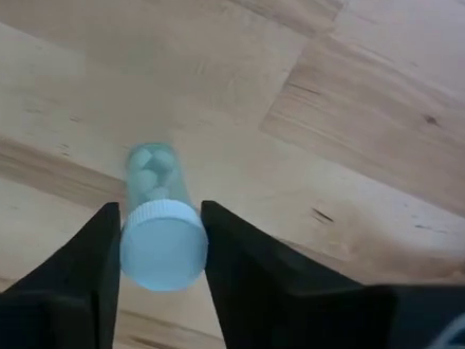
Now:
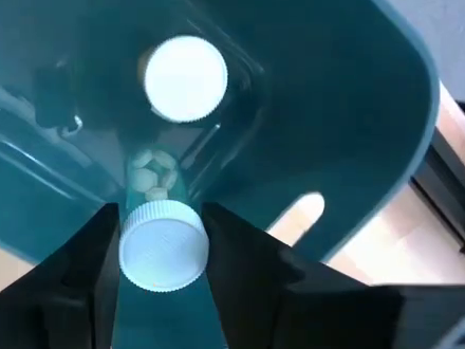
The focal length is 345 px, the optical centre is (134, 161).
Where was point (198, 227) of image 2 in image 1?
moved
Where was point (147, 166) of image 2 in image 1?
moved
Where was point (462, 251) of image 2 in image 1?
out of view
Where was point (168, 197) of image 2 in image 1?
moved
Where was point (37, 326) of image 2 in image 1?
on the gripper
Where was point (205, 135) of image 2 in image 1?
out of view
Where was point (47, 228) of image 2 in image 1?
out of view
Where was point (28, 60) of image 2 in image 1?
out of view
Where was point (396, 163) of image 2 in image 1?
moved
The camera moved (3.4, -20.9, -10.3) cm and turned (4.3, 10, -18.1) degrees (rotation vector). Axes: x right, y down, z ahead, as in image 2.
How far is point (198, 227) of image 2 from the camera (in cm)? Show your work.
Same point in image 1: it moved, so can't triangulate
Depth: about 9.2 cm
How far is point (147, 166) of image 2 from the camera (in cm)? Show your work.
Same point in image 1: it moved, so can't triangulate
Depth: about 13.4 cm
